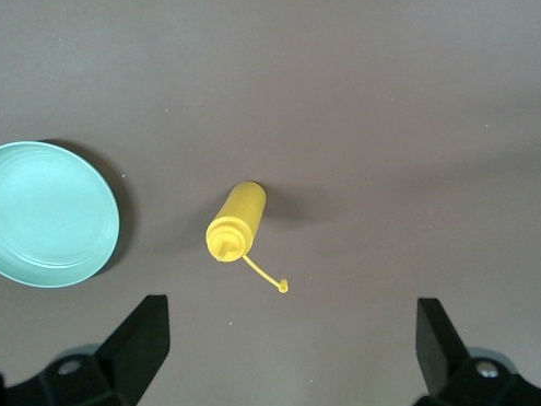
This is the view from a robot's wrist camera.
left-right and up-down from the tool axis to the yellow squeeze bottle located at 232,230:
left by 3.1 inches; down by 1.8 inches
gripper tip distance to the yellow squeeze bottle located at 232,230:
10.5 inches
